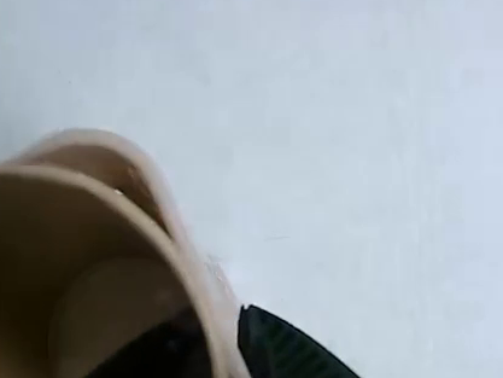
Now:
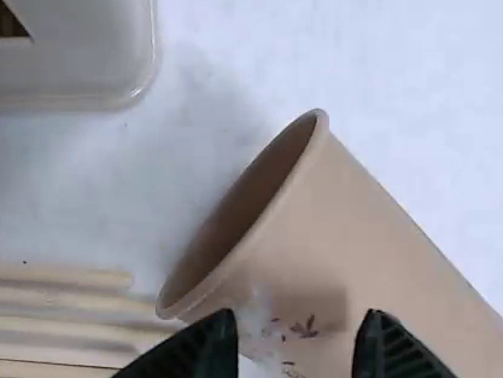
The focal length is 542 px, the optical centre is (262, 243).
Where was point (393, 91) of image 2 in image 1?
out of view
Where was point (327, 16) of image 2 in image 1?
[431, 336]
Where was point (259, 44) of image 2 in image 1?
[378, 369]
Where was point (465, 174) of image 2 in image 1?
out of view
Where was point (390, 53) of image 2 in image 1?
[491, 359]
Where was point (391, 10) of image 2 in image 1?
[485, 322]
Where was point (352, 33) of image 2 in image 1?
[455, 347]
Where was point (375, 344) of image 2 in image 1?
on the gripper
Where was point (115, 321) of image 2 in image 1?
out of view
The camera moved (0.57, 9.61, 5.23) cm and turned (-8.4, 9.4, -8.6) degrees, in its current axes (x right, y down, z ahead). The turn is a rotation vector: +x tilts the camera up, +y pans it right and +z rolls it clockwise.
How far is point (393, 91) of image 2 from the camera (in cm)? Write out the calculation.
Match in image 1: out of view, so can't triangulate
Estimated depth ≈ 20.3 cm
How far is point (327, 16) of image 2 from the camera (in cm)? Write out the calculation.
Match in image 1: (431, 336)
Lens distortion: small
Corrected for the turn = (431, 336) rotated by (8.4, -9.4, 8.6) degrees = (327, 270)
Parallax in y = 270 − 16 = 254 px
Pixels from centre = 270 − 243 = 27 px
Depth = (focal length × move down − pixels from centre × move ahead) ÷ parallax = (542 × 9.61 − 27 × 5.23) ÷ 254 = (5208.62 − 141.21) ÷ 254 = 5067.41 ÷ 254 = 20.0 cm
